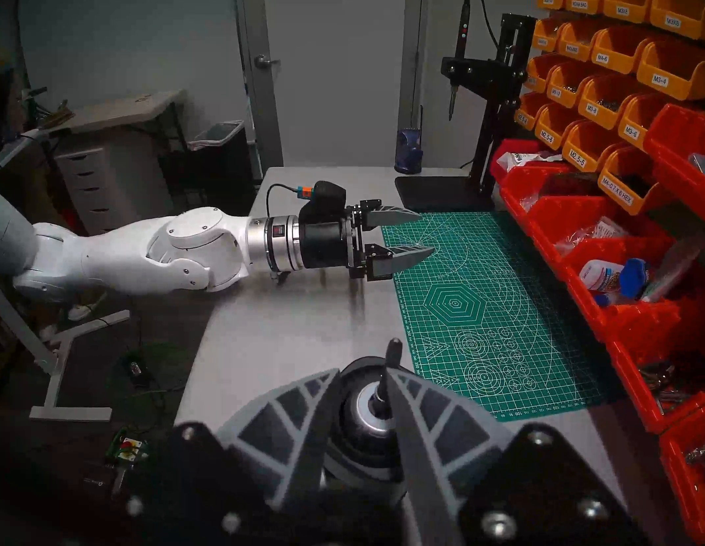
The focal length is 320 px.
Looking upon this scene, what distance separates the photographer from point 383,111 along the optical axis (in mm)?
2157

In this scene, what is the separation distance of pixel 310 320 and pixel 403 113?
2.113 m

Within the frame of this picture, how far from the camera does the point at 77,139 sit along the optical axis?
1630 mm

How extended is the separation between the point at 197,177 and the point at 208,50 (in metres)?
0.823

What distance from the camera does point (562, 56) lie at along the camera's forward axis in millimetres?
521

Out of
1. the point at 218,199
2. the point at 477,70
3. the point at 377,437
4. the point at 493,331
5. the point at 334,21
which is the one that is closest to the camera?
the point at 377,437

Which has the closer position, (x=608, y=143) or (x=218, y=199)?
(x=608, y=143)

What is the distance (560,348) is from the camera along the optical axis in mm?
404

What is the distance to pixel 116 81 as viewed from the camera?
1.926m

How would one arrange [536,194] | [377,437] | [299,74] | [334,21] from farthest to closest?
[299,74] > [334,21] > [536,194] > [377,437]

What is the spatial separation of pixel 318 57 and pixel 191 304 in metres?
1.665

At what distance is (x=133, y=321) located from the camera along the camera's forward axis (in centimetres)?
158.5

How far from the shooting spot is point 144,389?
129.9cm

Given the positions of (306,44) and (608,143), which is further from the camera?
(306,44)

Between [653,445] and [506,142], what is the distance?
52.6 cm

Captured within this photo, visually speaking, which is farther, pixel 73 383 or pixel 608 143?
pixel 73 383

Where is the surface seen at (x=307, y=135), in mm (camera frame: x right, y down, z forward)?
(-325, -977, 2257)

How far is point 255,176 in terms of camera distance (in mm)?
2552

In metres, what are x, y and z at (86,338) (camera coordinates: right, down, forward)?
(-1.379, 0.329, 1.493)

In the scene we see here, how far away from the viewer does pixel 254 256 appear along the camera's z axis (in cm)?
40.6

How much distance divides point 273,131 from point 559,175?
2190mm

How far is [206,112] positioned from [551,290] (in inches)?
95.15

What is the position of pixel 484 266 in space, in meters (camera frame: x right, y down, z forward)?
(0.226, -0.013, 0.536)
